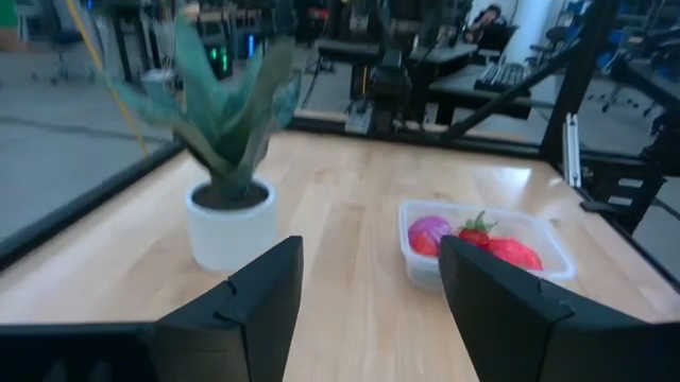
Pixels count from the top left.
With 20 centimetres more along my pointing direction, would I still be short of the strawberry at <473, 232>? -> yep
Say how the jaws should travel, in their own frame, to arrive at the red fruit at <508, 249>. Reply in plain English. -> Measured from the fingertips in the gripper's own frame, the red fruit at <508, 249> lies 16.6 centimetres to the right, 12.5 centimetres down and 22.8 centimetres forward.
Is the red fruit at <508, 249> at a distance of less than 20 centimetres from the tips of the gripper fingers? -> nope
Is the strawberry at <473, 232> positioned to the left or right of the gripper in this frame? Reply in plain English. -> Measured against the claw, the strawberry at <473, 232> lies right.
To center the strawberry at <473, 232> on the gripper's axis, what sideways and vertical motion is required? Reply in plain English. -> To center the strawberry at <473, 232> on the tool axis, the gripper moves 13.7 centimetres to the right and 11.8 centimetres down.
